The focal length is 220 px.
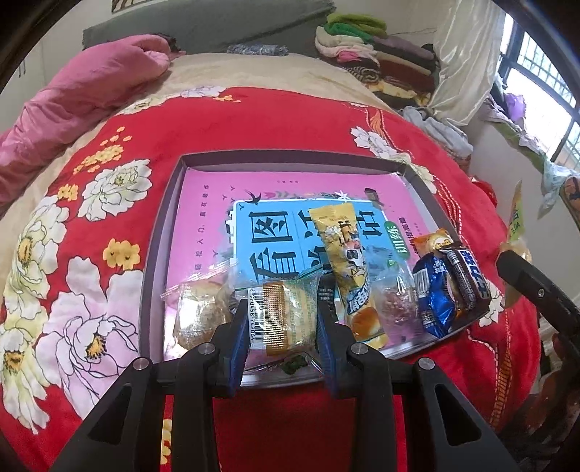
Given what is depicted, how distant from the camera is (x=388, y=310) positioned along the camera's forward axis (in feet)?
0.509

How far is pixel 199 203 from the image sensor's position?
0.216 m

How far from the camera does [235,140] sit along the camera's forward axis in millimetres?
298

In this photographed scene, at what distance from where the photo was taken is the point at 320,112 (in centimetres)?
40.7

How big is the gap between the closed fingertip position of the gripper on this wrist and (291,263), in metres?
0.066

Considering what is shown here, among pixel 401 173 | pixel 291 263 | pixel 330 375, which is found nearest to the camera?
pixel 330 375

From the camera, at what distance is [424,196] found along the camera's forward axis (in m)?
0.252

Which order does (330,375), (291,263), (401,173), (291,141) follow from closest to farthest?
1. (330,375)
2. (291,263)
3. (401,173)
4. (291,141)

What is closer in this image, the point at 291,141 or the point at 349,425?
the point at 349,425

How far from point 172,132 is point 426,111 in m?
1.644

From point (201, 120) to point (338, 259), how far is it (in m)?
0.340

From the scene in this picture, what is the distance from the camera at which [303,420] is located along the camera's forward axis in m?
0.122

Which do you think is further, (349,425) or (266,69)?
(266,69)

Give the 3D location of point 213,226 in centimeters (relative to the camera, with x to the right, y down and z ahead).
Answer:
(-6.8, -2.2, 20.4)

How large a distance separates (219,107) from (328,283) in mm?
401

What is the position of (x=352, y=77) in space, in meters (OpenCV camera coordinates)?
(0.327, -0.831, 0.821)

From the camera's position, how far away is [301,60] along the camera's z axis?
3.344 ft

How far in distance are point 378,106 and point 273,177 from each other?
1.914 ft

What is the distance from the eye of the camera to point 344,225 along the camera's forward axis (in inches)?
6.35

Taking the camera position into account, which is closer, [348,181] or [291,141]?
[348,181]

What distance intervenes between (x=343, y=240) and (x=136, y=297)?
0.562ft

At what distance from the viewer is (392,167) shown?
10.85 inches

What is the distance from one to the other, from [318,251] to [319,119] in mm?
311

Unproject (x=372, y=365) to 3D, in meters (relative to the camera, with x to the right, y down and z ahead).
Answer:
(0.031, 0.042, 0.068)

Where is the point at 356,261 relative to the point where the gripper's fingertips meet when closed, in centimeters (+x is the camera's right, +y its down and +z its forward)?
(4.9, -2.6, 2.0)

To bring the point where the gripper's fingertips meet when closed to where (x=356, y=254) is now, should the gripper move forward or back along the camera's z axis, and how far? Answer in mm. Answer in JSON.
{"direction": "forward", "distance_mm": 22}

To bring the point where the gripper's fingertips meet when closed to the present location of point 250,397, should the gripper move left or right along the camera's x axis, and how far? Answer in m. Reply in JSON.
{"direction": "left", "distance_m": 0.024}
